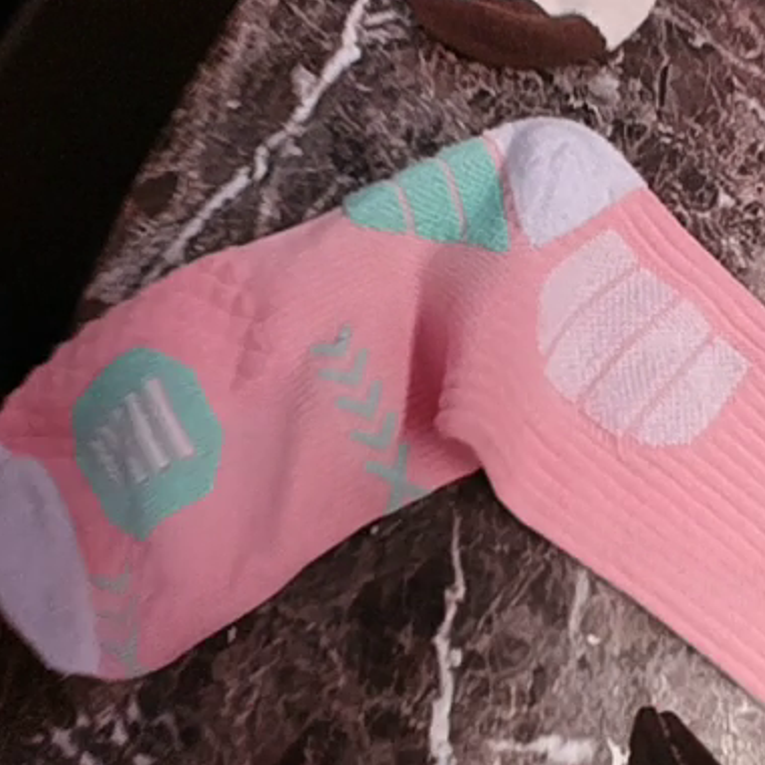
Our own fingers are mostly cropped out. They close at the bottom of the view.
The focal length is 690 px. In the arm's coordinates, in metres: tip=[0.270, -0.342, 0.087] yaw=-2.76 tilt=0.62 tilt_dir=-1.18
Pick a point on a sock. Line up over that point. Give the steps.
Sock: pixel (506, 311)
Spot straight below the gripper: (496, 654)
Error right in the image ≈ 0.004 m
Error up in the image ≈ 0.086 m
Image right, in the arm's axes = (cos(yaw), sin(yaw)) = (cos(-2.76), sin(-2.76)) = (-0.928, -0.372)
Image up, in the arm's axes = (-sin(yaw), cos(yaw)) = (0.372, -0.928)
Move = error right × image right + error up × image up = 0.004 × (-0.928, -0.372) + 0.086 × (0.372, -0.928) = (0.028, -0.081) m
Target = tip + move = (0.270, -0.342) + (0.028, -0.081) = (0.298, -0.423) m
Distance to move = √(0.028² + (-0.081)²) = 0.086 m
Lined up already (within 0.02 m)? 0.086 ≥ 0.02, so no
